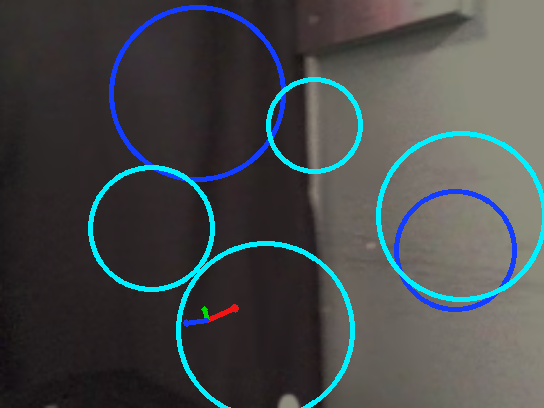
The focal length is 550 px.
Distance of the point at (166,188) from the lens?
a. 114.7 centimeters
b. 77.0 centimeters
b
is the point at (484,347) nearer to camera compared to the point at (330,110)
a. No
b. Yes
b
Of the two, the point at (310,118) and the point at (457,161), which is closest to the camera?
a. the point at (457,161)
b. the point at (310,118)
a
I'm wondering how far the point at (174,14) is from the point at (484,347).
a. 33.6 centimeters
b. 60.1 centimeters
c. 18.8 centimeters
b
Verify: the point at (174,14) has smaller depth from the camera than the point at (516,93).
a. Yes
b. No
b
